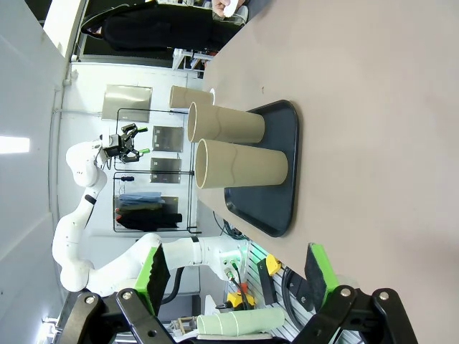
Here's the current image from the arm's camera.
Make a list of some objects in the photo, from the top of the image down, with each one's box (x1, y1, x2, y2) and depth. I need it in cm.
1. beige cup: [169, 86, 214, 109], 89.0 cm
2. black tray: [224, 100, 299, 237], 53.0 cm
3. beige cup: [187, 102, 265, 143], 49.9 cm
4. beige cup: [195, 139, 288, 188], 41.4 cm
5. blue garment: [119, 192, 165, 206], 391.4 cm

